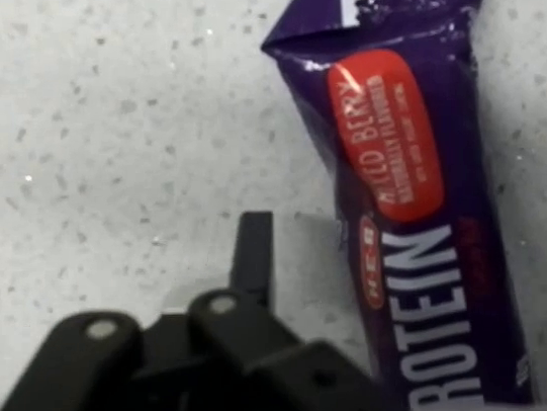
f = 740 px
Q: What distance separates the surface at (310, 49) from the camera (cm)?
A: 15.1 cm
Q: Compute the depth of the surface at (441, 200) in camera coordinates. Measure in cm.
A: 15.5 cm
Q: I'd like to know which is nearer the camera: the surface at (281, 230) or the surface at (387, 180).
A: the surface at (387, 180)
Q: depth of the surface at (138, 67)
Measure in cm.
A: 17.6 cm
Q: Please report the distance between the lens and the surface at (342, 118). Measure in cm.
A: 15.2 cm
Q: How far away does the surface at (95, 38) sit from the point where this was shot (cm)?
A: 17.5 cm
